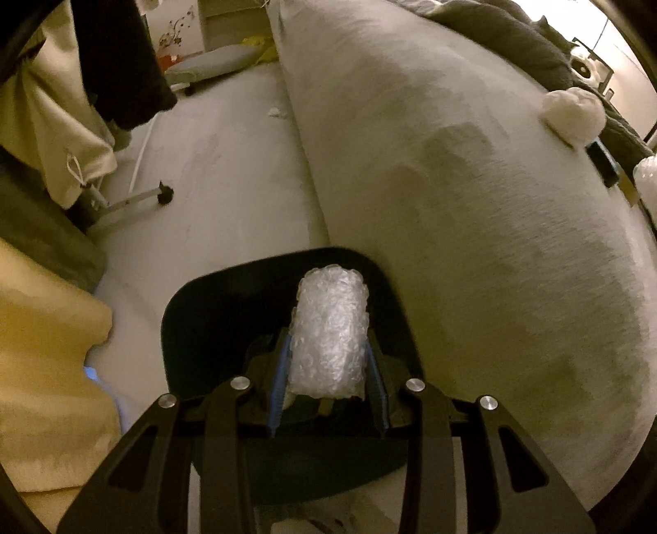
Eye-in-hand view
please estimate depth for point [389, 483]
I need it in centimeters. 16.4 centimeters.
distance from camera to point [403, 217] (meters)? 0.196 meters.
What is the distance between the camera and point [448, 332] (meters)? 0.157 meters.
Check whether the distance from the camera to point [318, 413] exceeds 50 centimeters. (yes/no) No.
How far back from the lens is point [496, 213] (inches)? 4.6 inches.
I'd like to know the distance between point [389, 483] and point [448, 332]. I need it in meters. 0.154 meters.
